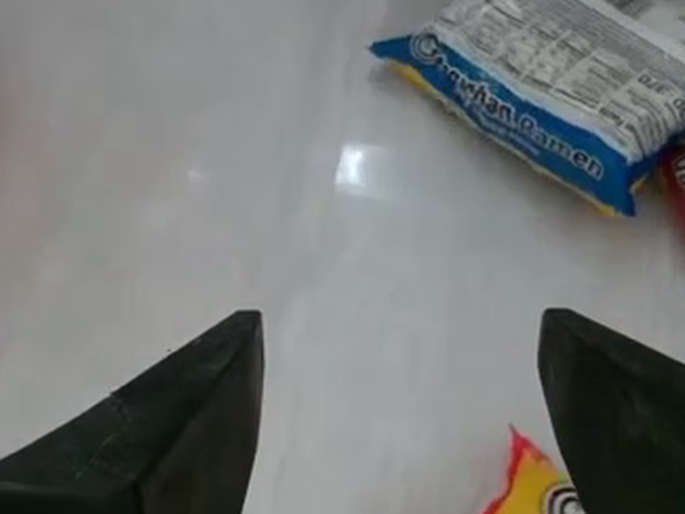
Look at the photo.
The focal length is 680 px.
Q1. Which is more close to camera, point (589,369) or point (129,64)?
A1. point (589,369)

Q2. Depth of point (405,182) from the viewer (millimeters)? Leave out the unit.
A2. 295

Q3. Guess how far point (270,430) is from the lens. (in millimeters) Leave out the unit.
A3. 256

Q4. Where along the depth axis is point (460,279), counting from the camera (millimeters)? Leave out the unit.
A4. 274

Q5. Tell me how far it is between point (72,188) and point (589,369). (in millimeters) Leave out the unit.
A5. 273

